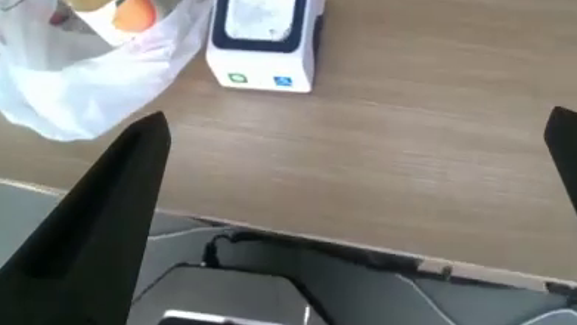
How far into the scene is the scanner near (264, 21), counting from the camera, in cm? Around 43.2 centimeters
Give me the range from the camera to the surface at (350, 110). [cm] Around 45.6 centimeters
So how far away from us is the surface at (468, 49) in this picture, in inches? Around 17.8 inches
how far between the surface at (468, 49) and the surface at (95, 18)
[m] Around 0.341 meters
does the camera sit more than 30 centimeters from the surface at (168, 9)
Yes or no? Yes
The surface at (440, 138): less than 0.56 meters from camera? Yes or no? Yes
